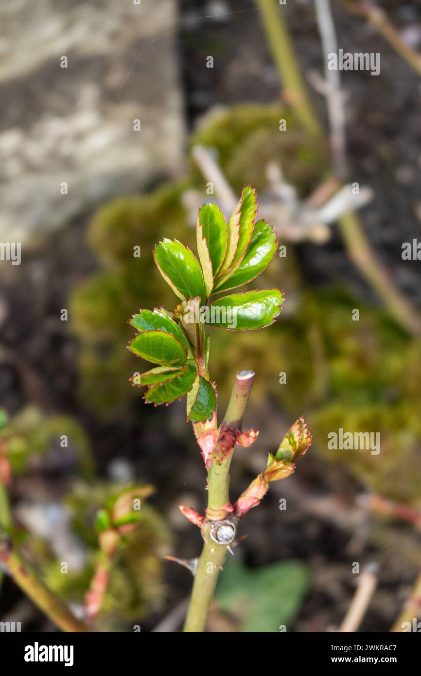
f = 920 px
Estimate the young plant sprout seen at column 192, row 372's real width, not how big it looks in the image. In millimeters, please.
It's about 48 millimeters across.
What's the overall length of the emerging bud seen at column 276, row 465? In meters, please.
I'd guess 0.032 meters.
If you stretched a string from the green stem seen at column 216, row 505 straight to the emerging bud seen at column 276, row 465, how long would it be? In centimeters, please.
About 2.1 centimeters apart.
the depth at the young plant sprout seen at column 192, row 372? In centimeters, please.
It's 24.4 centimeters away.
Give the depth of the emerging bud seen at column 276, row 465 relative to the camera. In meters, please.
It's 0.259 meters away.
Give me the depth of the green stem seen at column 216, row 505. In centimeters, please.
26.1 centimeters, roughly.
